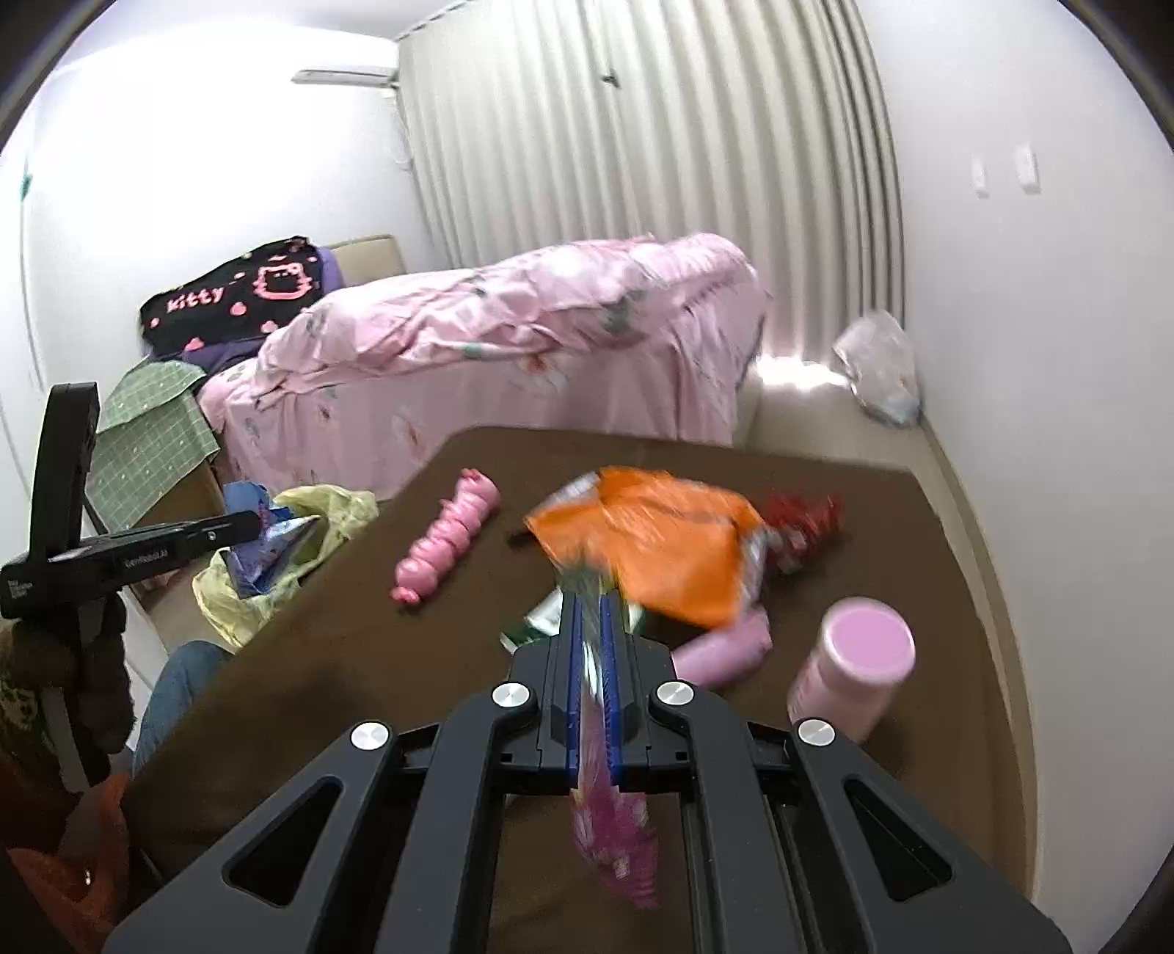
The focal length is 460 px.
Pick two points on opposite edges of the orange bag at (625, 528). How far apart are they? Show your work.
Physical size ≈ 15.1 cm
Edges: (548, 503), (761, 574)
Apparent size = √((761 − 548)² + (574 − 503)²) = 225 px
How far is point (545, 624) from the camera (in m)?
0.253
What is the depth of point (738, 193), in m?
1.767
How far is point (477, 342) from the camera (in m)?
0.652
